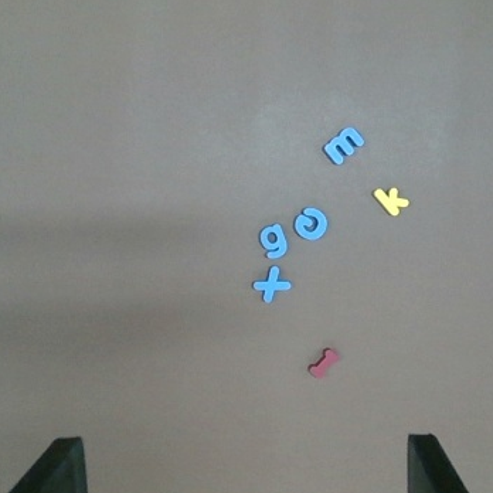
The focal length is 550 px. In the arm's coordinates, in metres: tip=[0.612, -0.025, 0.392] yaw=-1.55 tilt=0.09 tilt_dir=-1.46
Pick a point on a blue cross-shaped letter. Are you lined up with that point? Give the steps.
Blue cross-shaped letter: pixel (272, 284)
Spot straight below the gripper: (233, 261)
Error right in the image ≈ 0.039 m
Error up in the image ≈ -0.024 m
Image right, in the arm's axes = (cos(yaw), sin(yaw)) = (cos(-1.55), sin(-1.55)) = (0.021, -1.000)
Image up, in the arm's axes = (-sin(yaw), cos(yaw)) = (1.000, 0.021)
Move = error right × image right + error up × image up = 0.039 × (0.021, -1.000) + (-0.024) × (1.000, 0.021) = (-0.023, -0.040) m
New position = tip + move = (0.612, -0.025) + (-0.023, -0.040) = (0.589, -0.065) m
Distance to move = √((-0.023)² + (-0.040)²) = 0.046 m
Lined up (within 0.02 m)? 0.046 ≥ 0.02, so no
